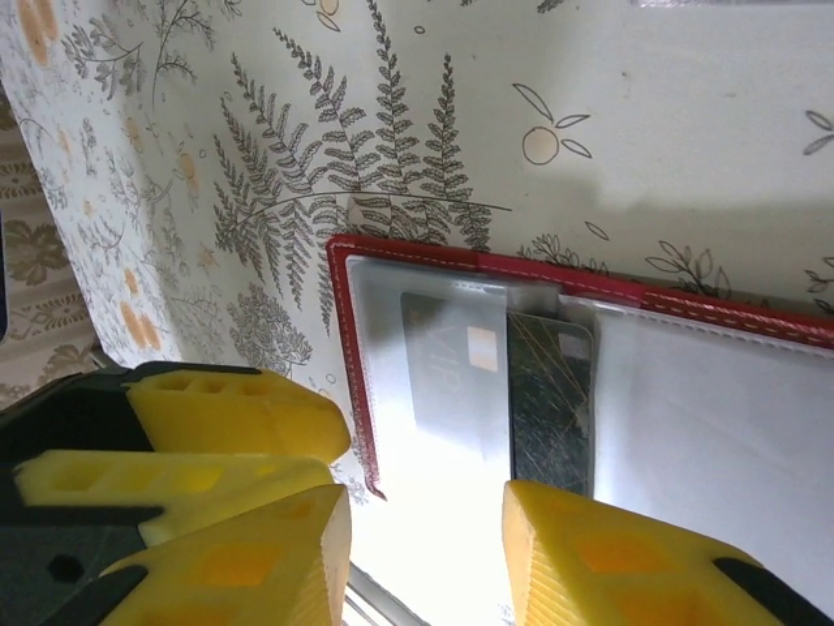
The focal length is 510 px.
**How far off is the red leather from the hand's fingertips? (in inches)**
2.8in

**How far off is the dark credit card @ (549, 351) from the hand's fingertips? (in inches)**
1.8in

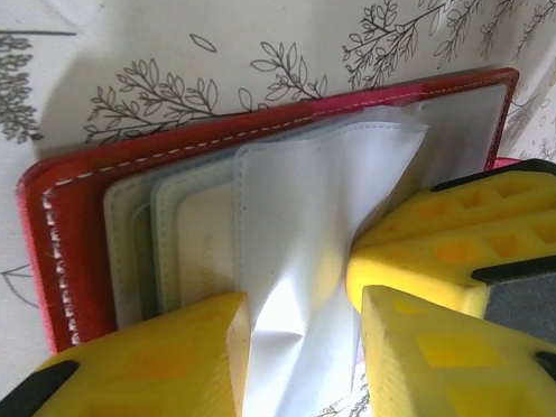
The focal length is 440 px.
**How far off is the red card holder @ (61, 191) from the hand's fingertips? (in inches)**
2.2in

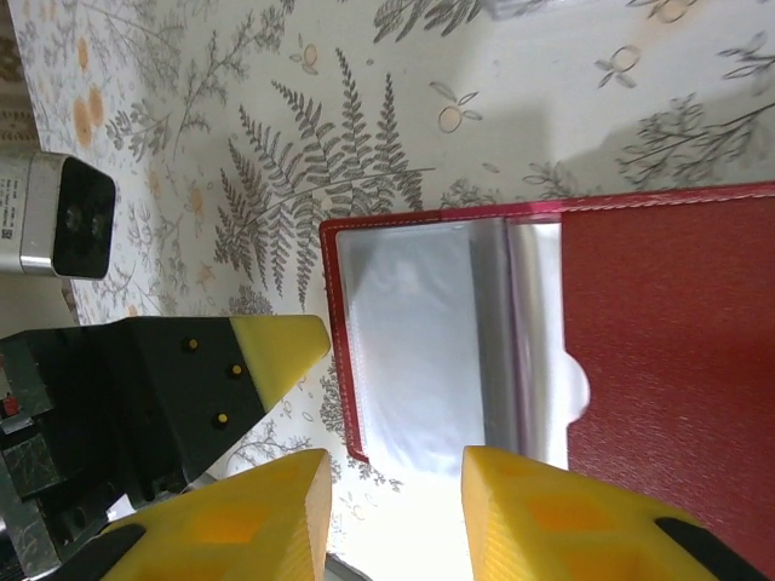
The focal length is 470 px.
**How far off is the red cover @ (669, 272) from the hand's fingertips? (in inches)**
3.0in

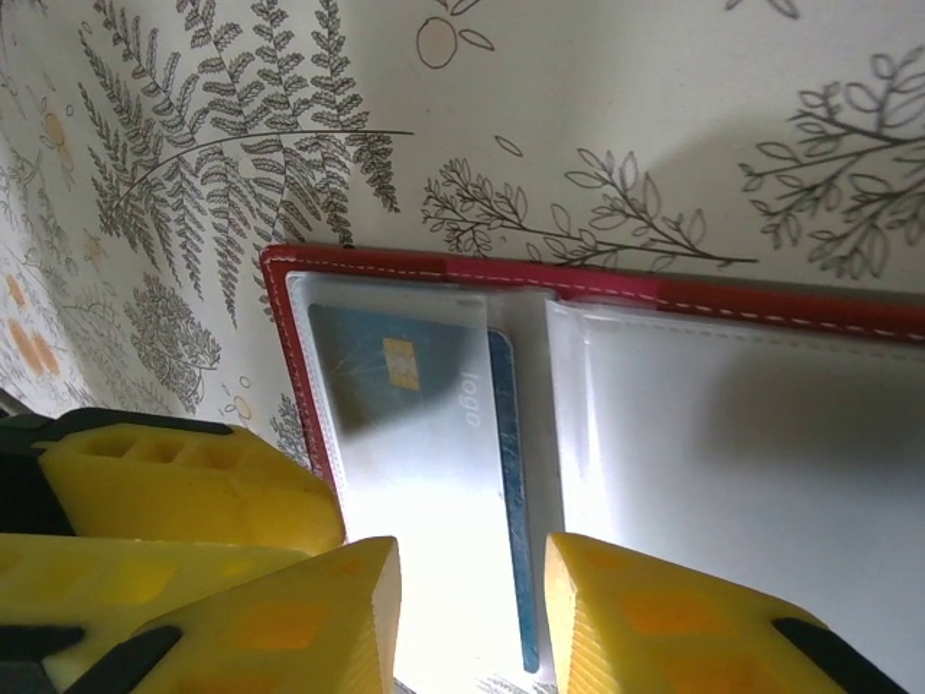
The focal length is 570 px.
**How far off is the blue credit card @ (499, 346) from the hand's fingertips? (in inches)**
1.5in

